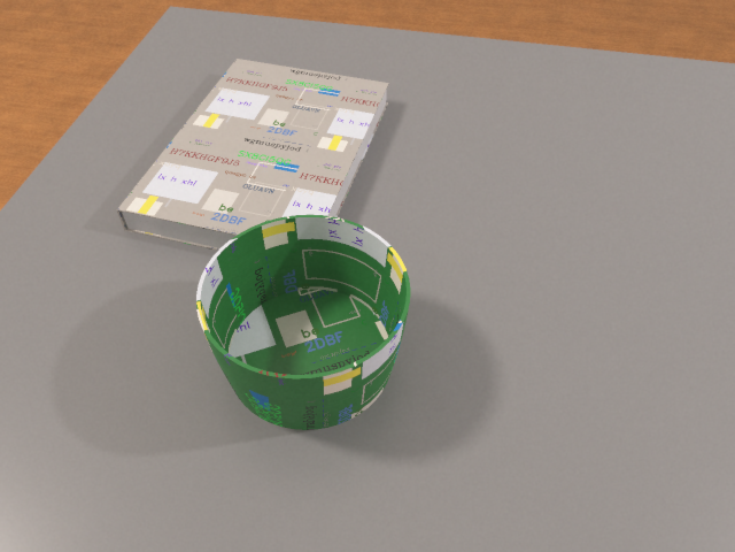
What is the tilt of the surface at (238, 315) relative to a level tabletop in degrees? 81
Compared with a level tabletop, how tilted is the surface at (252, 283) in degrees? 83
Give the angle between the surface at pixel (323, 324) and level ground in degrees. 0
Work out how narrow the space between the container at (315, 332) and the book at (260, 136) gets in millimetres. 17
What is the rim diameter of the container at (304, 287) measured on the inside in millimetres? 119
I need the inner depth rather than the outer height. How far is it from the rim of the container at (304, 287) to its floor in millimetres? 64
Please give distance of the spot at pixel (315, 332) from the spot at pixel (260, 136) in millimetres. 203
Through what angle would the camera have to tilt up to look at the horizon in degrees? 49
